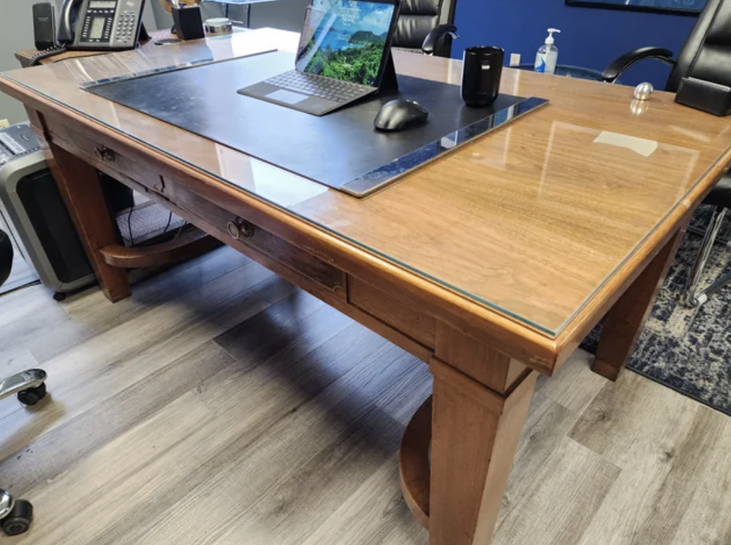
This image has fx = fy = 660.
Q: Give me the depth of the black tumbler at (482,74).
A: It's about 1259 mm away.
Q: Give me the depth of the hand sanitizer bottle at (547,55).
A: It's about 2506 mm away.
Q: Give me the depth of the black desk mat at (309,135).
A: It's about 1193 mm away.
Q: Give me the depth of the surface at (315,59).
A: It's about 1454 mm away.
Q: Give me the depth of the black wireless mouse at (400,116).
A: It's about 1181 mm away.
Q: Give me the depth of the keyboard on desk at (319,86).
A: It's about 1403 mm away.
